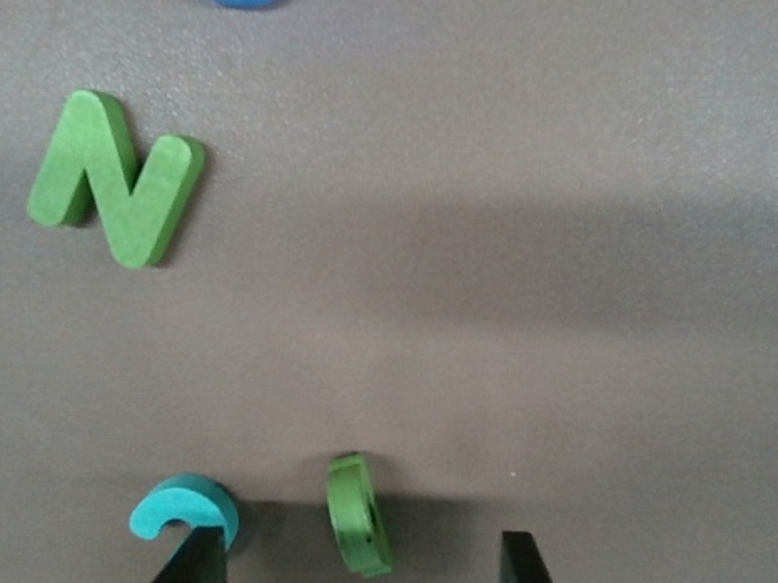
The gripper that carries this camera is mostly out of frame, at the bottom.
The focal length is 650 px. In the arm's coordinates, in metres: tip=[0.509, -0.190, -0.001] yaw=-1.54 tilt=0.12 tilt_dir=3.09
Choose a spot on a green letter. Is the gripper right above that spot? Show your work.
Green letter: pixel (359, 513)
Where the gripper would land: (362, 576)
Error right in the picture ≈ 0.002 m
Error up in the picture ≈ 0.026 m
Picture right, in the arm's axes = (cos(yaw), sin(yaw)) = (cos(-1.54), sin(-1.54)) = (0.031, -1.000)
Picture up, in the arm's axes = (-sin(yaw), cos(yaw)) = (1.000, 0.031)
Move = error right × picture right + error up × picture up = 0.002 × (0.031, -1.000) + 0.026 × (1.000, 0.031) = (0.026, -0.001) m
New position = tip + move = (0.509, -0.190) + (0.026, -0.001) = (0.535, -0.191) m
Distance to move = √(0.026² + (-0.001)²) = 0.026 m
Lined up (within 0.02 m)? 0.026 ≥ 0.02, so no
